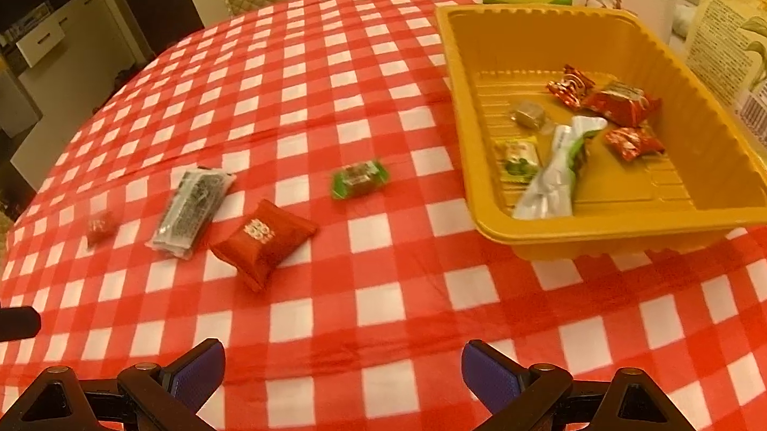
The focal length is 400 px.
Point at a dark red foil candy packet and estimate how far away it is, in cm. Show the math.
Location: (268, 233)
Edge pixels: (244, 220), (285, 258)
Span in pixels = sqrt((285 - 244)^2 + (258 - 220)^2) = 56 px
Real span: about 3.7 cm
Distance from the camera = focal length * real span / span in pixels = 400 * 3.7 / 56 = 26.4 cm
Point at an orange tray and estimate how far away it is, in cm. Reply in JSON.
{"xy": [679, 200], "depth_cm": 22.0}
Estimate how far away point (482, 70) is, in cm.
34.7
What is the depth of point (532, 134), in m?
0.29
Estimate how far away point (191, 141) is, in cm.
40.0
